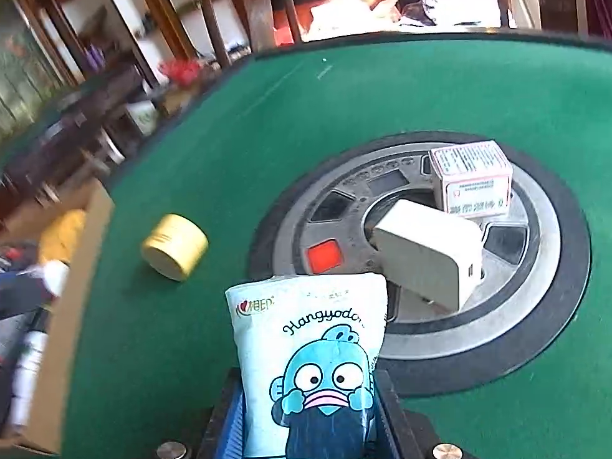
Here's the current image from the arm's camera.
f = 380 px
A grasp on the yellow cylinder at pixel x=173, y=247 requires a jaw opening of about 4 centimeters.
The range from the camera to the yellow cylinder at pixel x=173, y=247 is 27 centimeters.
